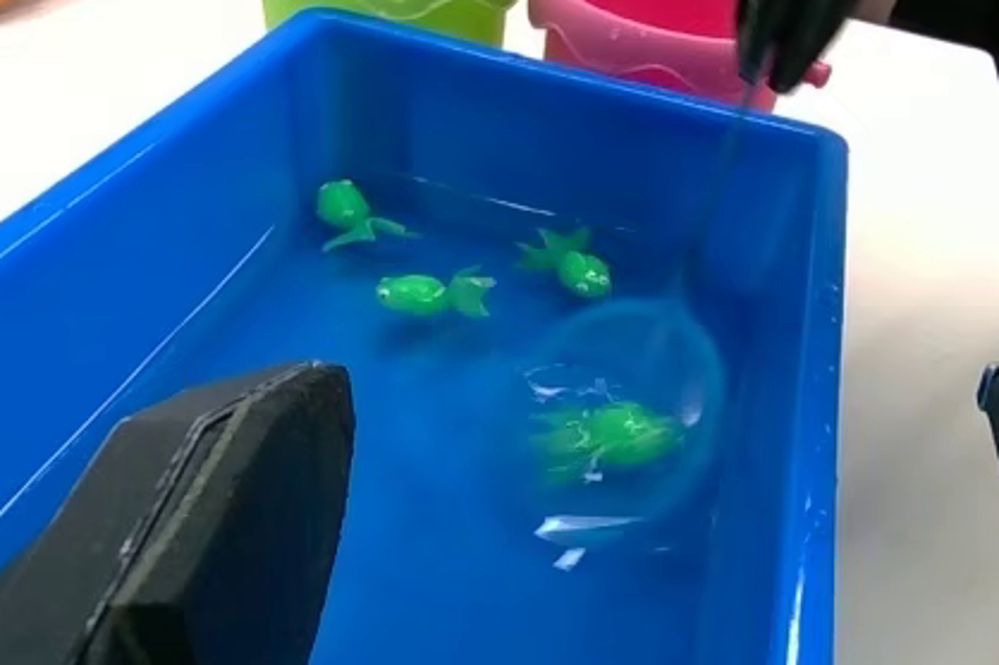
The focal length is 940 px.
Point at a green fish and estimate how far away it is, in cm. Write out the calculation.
Pixel: (560, 254)
Endpoints: (525, 266), (604, 262)
Span in pixels = sqrt((604 - 525)^2 + (266 - 262)^2) = 79 px
Actual span ≈ 2.8 cm
Distance from the camera = focal length * actual span / span in pixels = 940 * 2.8 / 79 = 33.3 cm
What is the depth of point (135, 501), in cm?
6.3
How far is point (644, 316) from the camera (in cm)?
31.2
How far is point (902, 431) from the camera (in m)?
0.303
